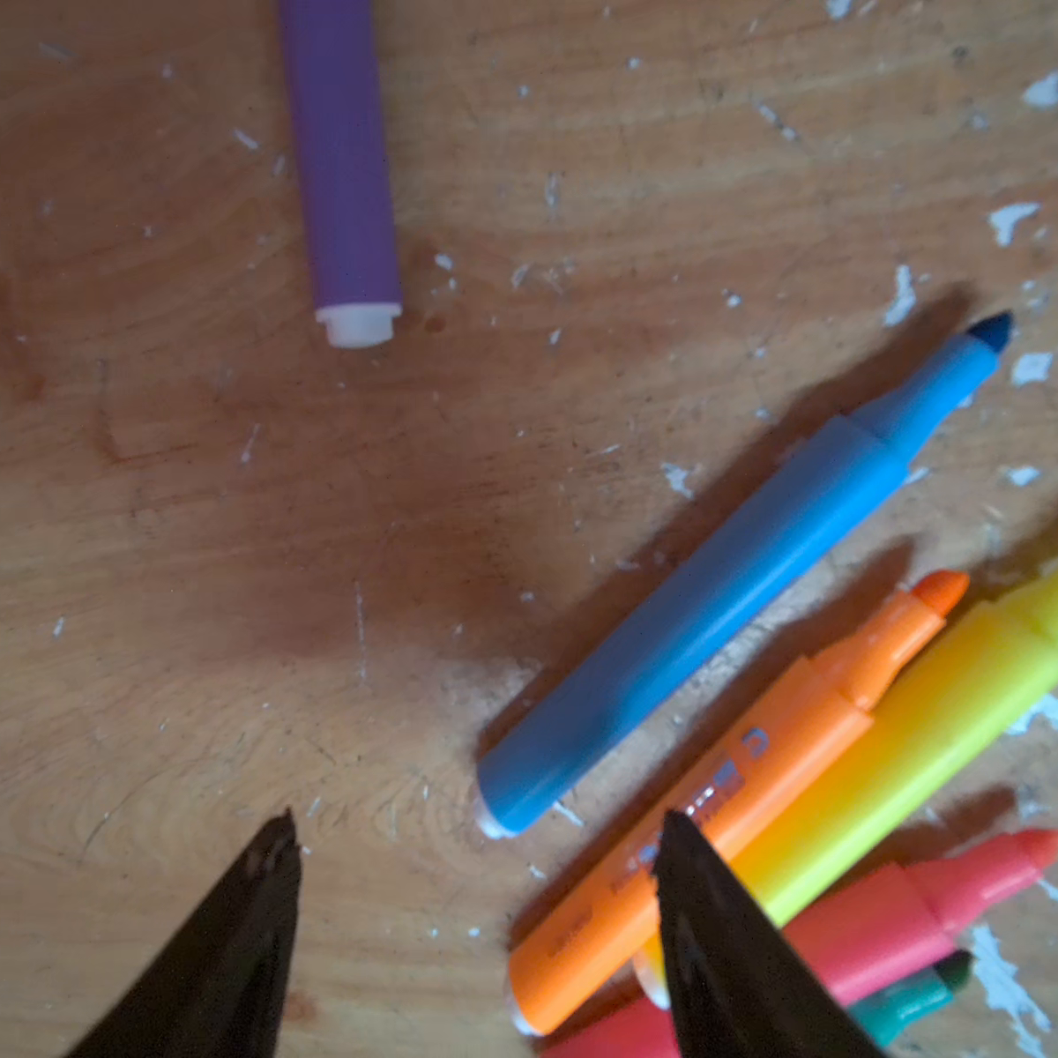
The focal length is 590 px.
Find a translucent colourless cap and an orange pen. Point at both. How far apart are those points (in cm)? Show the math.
Translucent colourless cap: pixel (361, 324), depth ≈ 10.3 cm
Orange pen: pixel (808, 718), depth ≈ 10.8 cm
Difference in the image plane ≈ 10.3 cm
Depth difference = 10.8 - 10.3 = 0.5 cm
Total distance = sqrt(difference in the image plane^2 + depth difference^2) = sqrt(10.3^2 + 0.5^2) = 10.3 cm
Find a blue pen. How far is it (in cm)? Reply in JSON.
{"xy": [849, 468], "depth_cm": 9.7}
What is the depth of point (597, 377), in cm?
11.0
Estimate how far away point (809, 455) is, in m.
0.10
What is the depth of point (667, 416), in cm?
11.0
